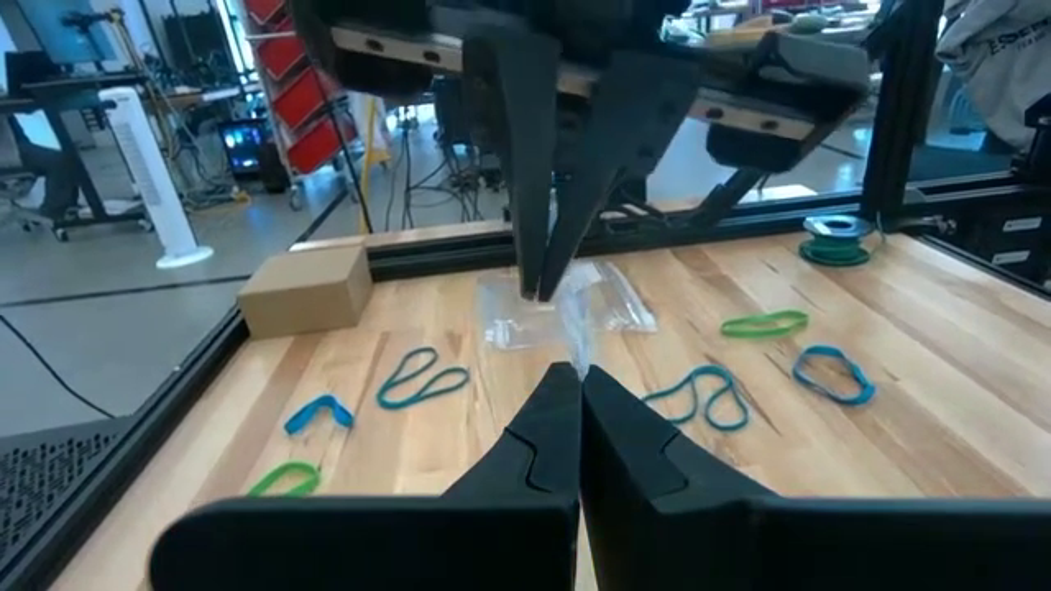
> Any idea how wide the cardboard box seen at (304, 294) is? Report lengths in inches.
5.1 inches
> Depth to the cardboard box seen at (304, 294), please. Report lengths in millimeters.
509 millimeters
